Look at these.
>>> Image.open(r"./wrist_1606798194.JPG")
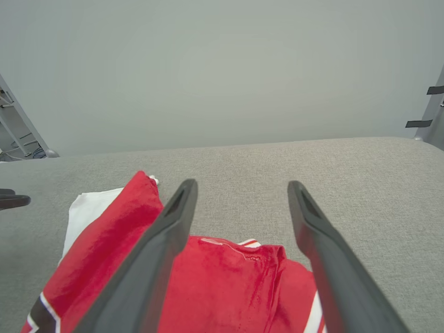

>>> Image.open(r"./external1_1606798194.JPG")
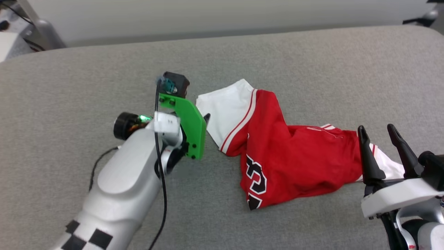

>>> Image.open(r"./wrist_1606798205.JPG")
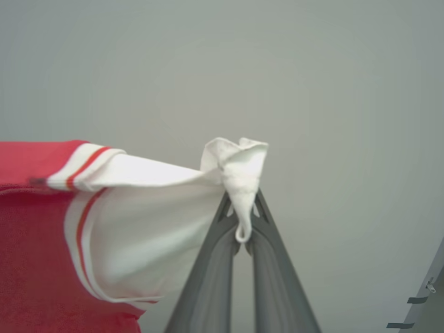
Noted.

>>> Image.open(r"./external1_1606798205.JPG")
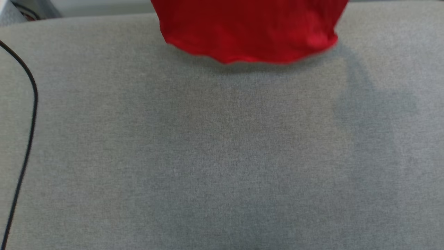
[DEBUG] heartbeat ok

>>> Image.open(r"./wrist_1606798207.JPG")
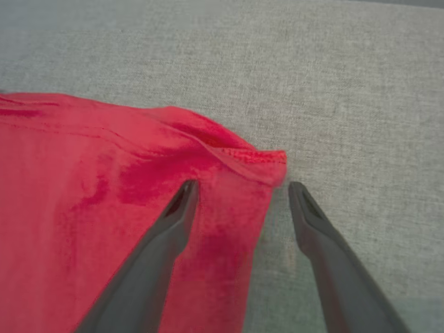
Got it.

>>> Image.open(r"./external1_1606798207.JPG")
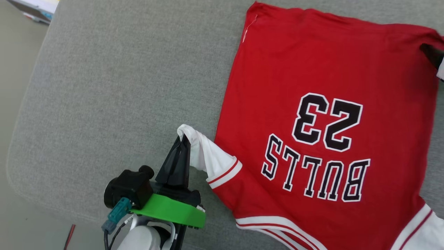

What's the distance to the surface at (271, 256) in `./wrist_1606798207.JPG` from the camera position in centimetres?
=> Around 11.5 cm.
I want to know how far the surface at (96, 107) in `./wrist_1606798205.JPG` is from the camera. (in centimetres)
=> Around 38.9 cm.
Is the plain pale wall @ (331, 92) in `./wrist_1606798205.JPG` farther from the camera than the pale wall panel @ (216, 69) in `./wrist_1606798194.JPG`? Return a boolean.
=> False
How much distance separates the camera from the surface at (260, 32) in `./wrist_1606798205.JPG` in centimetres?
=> Around 33.2 cm.
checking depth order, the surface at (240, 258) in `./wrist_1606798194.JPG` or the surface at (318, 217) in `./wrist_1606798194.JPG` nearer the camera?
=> The surface at (318, 217) in `./wrist_1606798194.JPG`.
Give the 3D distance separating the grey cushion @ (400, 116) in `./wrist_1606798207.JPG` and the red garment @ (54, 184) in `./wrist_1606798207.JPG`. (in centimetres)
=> Around 20.2 cm.
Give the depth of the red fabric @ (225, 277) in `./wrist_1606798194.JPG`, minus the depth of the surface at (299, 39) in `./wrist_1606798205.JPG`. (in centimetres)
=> -13.0 cm.
